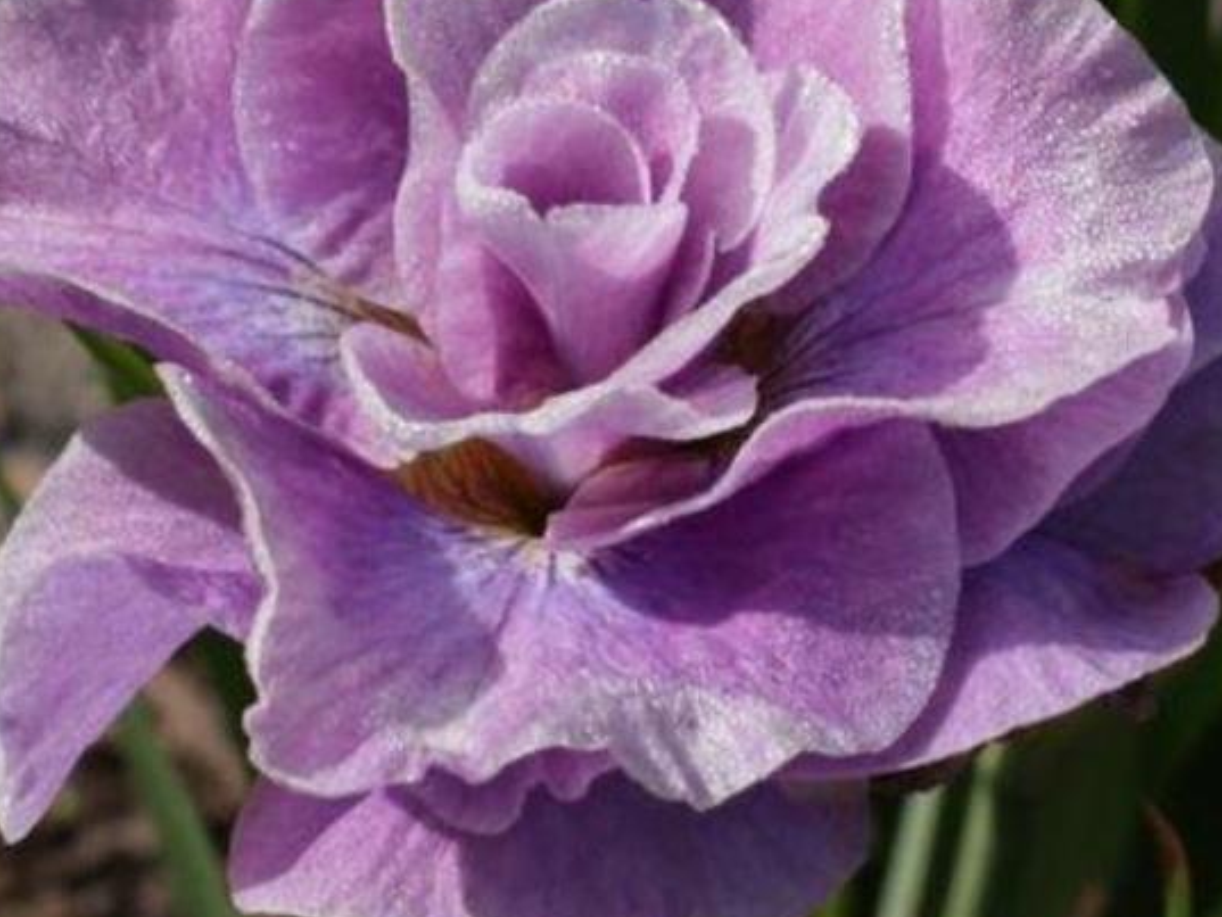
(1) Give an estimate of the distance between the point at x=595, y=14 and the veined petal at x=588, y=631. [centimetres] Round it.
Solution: 5 cm
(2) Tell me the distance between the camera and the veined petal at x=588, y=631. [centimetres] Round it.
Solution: 34 cm
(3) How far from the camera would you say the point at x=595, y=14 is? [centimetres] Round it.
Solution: 36 cm
